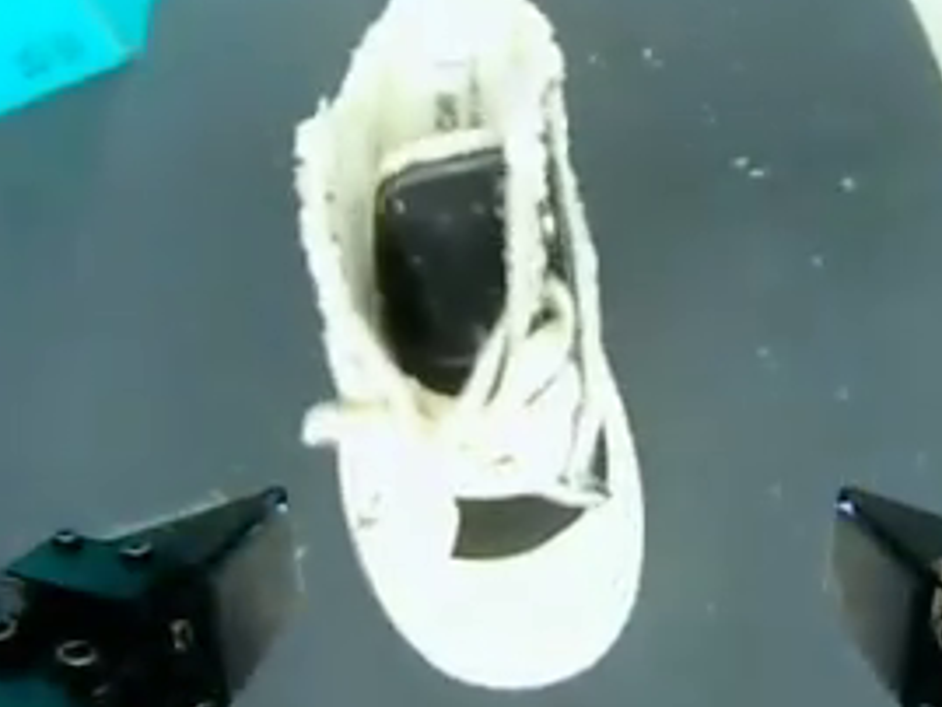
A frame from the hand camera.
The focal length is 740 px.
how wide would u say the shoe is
I'd put it at 2.9 inches.
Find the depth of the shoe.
About 7.4 inches.
